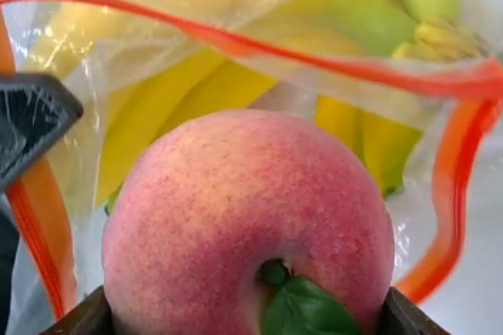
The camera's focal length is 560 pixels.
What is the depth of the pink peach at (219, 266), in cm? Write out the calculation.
True size ≈ 6.4 cm
Opposite edges: (117, 329), (369, 177)
Size in the image = sqrt((369 - 117)^2 + (329 - 177)^2) = 294 px
Distance from the camera = focal length * true size / size in the image = 560 * 6.4 / 294 = 12.2 cm
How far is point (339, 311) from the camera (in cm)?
11.1
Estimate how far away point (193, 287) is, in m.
0.11
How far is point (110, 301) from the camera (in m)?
0.12
